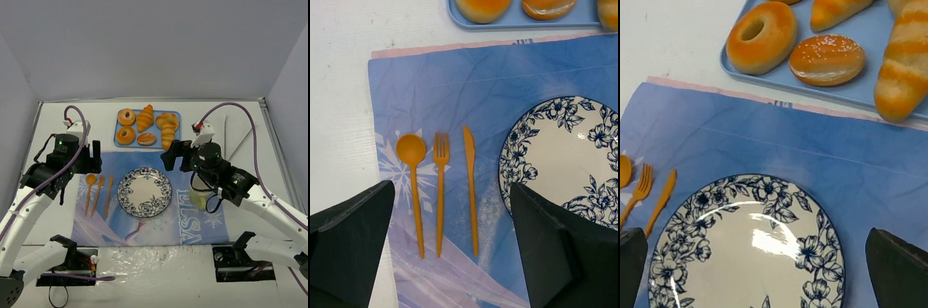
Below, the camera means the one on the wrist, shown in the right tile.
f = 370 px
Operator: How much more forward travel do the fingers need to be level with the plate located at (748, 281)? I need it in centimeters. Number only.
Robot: 9.4
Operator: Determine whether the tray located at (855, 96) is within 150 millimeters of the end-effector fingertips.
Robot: no
